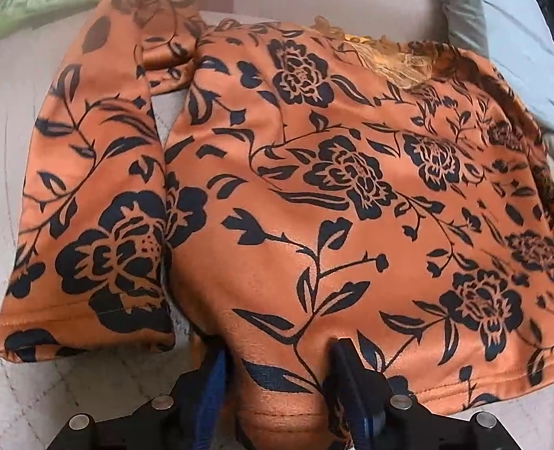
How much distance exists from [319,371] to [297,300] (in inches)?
1.22

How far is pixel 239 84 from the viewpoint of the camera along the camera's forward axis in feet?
0.586

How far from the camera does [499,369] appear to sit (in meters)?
0.125

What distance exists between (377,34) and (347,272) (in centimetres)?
56.6

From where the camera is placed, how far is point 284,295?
0.118 meters

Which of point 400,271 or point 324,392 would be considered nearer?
point 324,392

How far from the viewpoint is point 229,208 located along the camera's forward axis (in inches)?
5.19

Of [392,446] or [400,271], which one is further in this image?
[400,271]

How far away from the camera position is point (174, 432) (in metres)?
0.063

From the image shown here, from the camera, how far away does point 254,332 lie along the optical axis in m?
0.105

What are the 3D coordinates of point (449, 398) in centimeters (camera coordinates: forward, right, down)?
(11.7, 9.3, 8.9)

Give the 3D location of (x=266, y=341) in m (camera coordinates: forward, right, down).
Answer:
(0.104, -0.004, 0.043)

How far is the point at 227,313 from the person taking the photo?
0.109m

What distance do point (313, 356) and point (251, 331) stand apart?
0.026 m

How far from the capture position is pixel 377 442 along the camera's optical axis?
58 mm

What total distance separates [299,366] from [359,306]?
4.2cm

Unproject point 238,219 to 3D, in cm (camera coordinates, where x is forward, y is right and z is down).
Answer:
(12.9, -1.7, -0.3)

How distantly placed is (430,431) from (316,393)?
0.049 meters

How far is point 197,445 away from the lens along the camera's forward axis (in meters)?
0.058

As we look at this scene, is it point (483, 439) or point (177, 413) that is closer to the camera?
point (483, 439)

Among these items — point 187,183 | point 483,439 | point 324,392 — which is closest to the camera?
point 483,439

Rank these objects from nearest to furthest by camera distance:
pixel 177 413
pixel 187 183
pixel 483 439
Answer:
pixel 483 439 → pixel 177 413 → pixel 187 183
